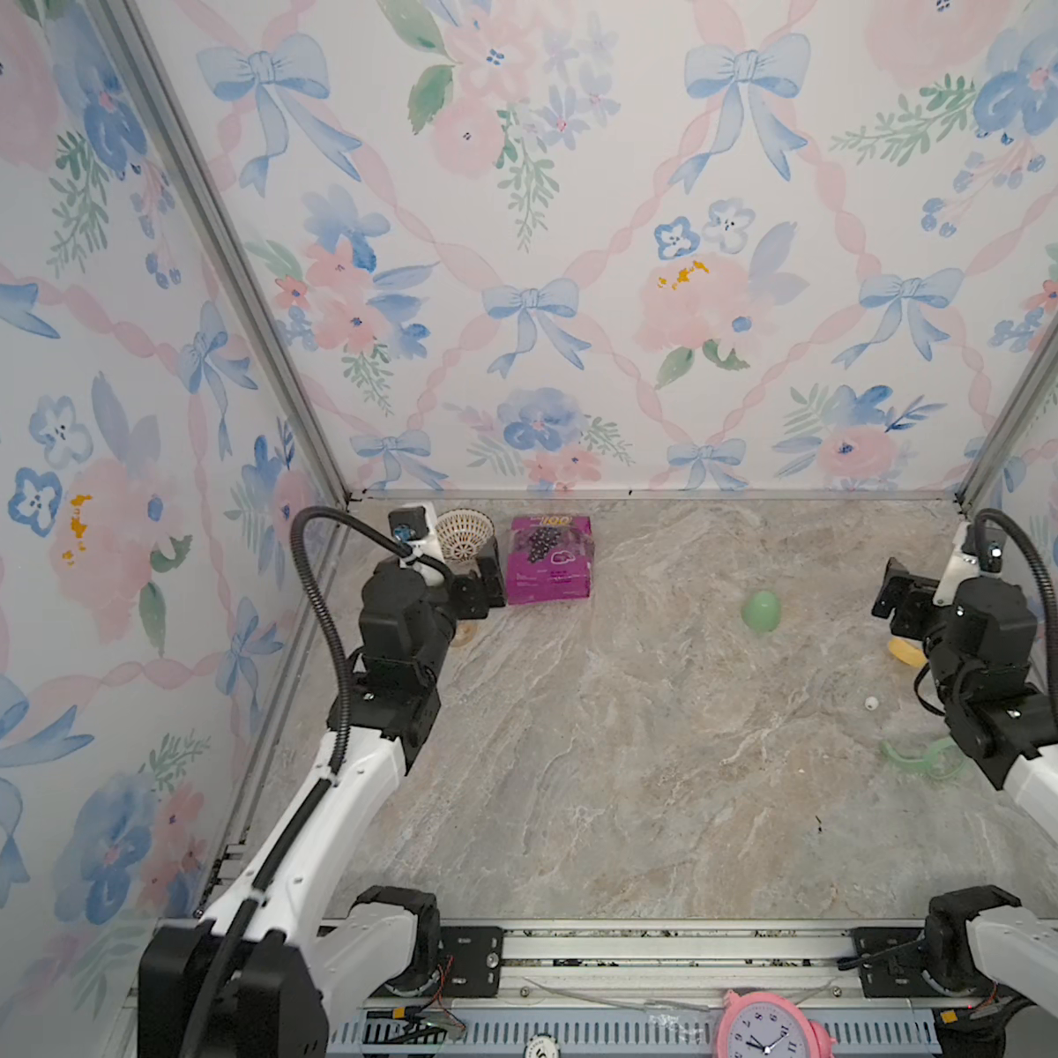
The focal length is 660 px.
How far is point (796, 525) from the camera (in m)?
1.20
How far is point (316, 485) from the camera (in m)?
1.21
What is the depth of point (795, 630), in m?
1.05
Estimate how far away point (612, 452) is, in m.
1.21
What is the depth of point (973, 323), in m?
1.01
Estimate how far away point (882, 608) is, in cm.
75.0
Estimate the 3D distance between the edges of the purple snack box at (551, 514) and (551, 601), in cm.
15.3
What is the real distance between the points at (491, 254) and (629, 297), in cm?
20.7
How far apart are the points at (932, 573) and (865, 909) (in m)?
0.57
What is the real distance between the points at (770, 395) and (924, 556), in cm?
39.2
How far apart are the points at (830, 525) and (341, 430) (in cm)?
88.9
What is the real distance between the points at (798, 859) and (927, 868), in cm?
16.2
